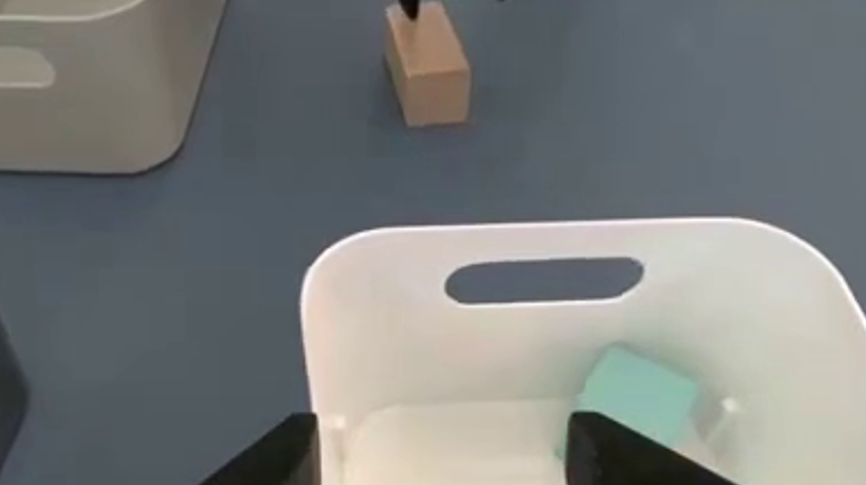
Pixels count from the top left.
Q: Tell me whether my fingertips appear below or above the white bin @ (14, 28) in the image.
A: below
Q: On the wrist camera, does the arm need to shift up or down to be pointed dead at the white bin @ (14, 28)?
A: up
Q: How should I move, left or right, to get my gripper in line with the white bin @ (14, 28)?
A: left
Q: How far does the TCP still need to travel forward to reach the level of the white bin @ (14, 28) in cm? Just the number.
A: 19.0
